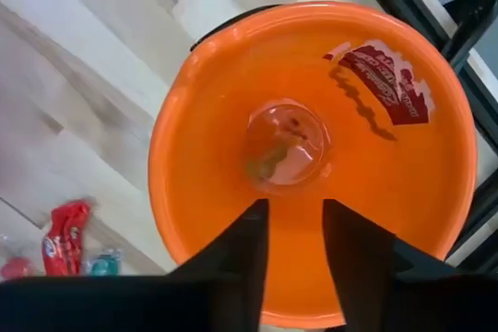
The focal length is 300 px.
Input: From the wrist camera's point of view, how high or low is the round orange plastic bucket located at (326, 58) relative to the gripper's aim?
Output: Looks like 5.1 centimeters up.
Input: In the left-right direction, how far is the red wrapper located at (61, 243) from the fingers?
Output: It's 19.6 centimeters to the left.
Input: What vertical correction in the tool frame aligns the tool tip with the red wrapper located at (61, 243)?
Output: You need 10.0 centimeters down.
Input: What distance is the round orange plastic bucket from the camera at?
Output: Around 18.6 centimeters.
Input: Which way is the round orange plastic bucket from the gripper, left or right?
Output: right
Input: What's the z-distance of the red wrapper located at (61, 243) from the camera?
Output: The camera is 25.7 centimeters from the red wrapper located at (61, 243).
